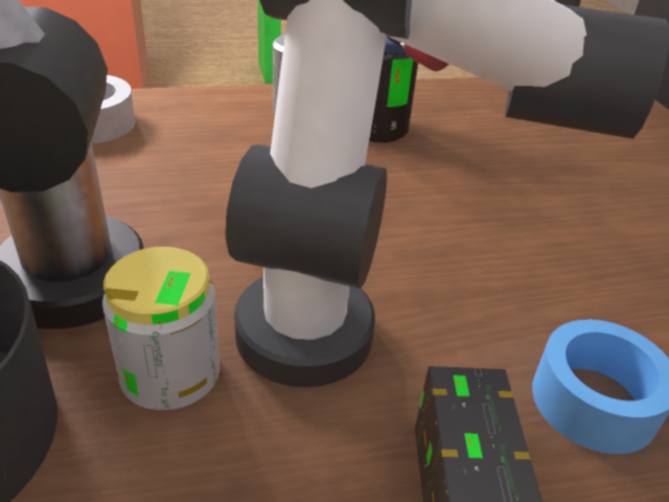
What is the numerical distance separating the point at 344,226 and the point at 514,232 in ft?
1.178

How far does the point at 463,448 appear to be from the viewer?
1.421 ft

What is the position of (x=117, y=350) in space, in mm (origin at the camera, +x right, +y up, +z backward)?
(-168, -77, -503)

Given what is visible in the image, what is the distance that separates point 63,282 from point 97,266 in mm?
34

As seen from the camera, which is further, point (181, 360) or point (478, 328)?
point (478, 328)

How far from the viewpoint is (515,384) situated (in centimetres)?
58.2

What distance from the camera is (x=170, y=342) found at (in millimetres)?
485

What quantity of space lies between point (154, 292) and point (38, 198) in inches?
5.88

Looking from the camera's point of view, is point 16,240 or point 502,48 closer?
point 502,48

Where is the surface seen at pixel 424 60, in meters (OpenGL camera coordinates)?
(0.087, 0.183, -0.623)

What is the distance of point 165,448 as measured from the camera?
1.669 ft

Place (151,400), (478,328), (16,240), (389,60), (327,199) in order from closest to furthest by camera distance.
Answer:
(327,199)
(151,400)
(16,240)
(478,328)
(389,60)

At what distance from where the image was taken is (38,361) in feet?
1.546

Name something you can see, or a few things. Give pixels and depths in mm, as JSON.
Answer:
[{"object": "jar", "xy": [162, 326], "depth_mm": 478}]

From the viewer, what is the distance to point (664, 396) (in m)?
0.518

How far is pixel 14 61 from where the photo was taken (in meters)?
0.457

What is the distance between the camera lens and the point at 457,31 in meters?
0.477

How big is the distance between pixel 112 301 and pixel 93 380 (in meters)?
0.119
